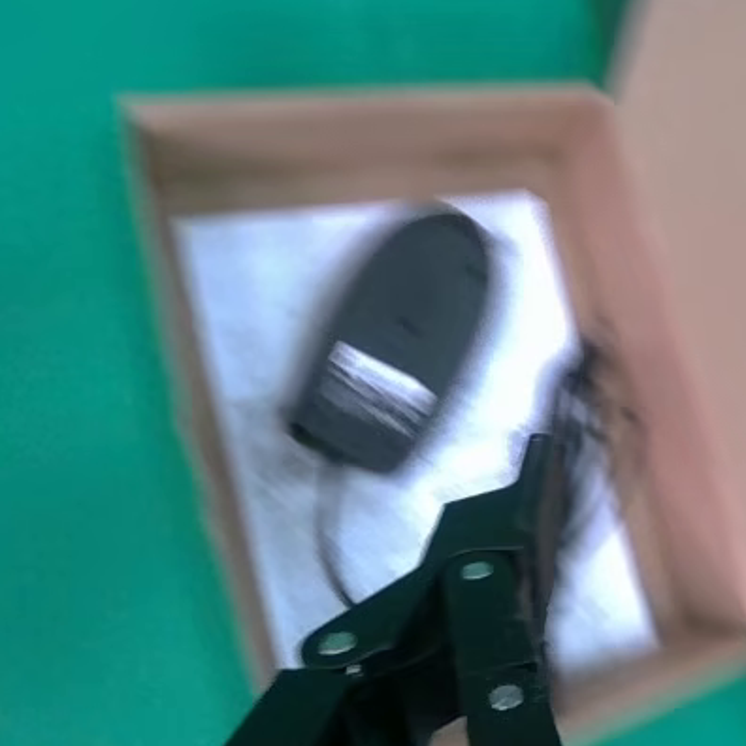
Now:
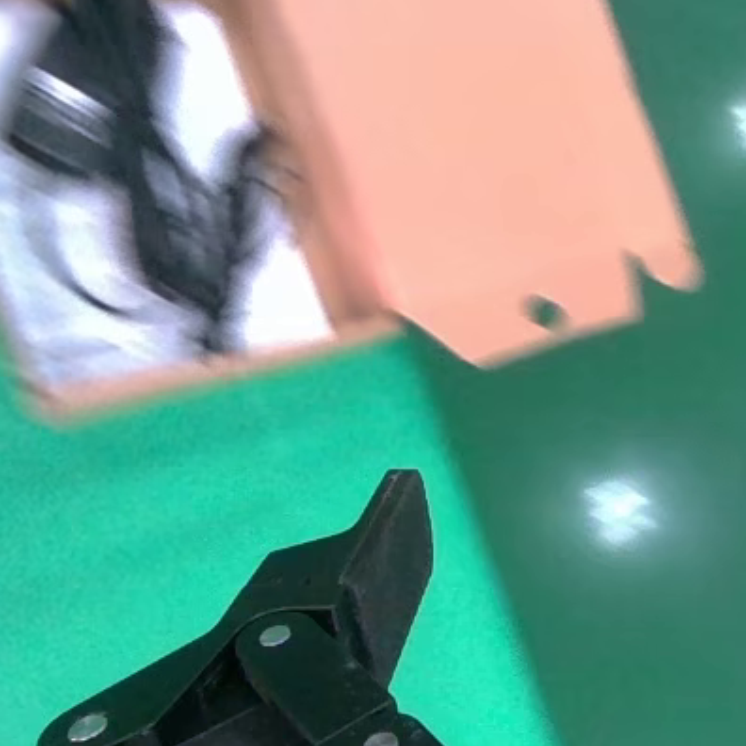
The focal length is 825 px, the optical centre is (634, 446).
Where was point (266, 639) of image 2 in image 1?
on the gripper
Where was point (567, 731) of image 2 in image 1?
out of view
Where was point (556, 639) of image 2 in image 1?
out of view
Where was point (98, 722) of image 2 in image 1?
on the gripper
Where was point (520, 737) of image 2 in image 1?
out of view
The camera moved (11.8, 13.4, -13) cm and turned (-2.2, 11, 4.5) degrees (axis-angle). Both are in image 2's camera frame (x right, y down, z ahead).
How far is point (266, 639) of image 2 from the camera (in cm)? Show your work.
Match in image 1: it moves with the camera, so can't triangulate
Estimated depth ≈ 9.8 cm
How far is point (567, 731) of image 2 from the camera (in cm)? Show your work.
Match in image 1: out of view, so can't triangulate
Estimated depth ≈ 53.1 cm
